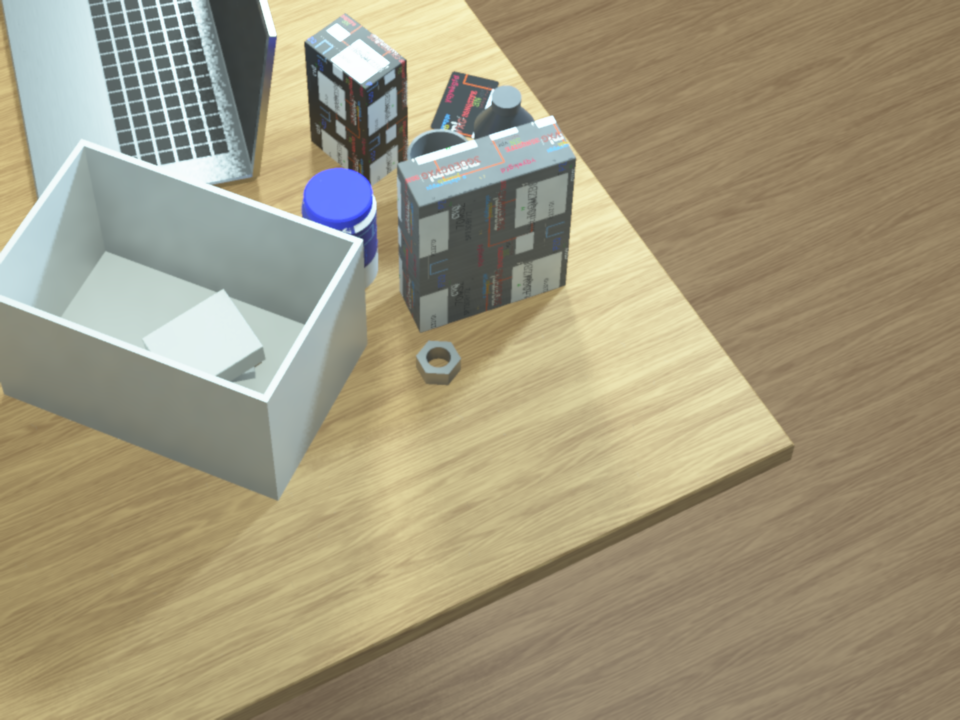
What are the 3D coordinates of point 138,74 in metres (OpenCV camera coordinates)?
(-0.370, -0.310, 2.359)

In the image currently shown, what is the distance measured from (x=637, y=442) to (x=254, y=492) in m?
0.373

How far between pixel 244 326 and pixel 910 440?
1.459m

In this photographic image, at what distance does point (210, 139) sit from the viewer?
2309 mm

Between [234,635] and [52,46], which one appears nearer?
[234,635]

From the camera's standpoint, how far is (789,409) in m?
3.250

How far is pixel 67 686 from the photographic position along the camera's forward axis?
6.419ft

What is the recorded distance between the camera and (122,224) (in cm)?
217.9

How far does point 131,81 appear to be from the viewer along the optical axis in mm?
2352

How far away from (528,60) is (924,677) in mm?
1254

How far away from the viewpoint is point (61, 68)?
236.2 cm

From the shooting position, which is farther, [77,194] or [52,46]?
[52,46]

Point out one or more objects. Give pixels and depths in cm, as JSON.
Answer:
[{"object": "nut", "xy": [438, 353], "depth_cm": 216.0}, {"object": "card", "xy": [463, 103], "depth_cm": 235.8}]

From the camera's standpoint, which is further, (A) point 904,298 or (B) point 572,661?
(A) point 904,298

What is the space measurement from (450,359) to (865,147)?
1.577 meters

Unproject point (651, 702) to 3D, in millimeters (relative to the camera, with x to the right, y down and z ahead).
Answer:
(234, 468, 2973)

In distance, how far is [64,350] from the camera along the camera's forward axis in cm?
201.2

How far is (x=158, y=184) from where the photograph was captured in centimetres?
209.5
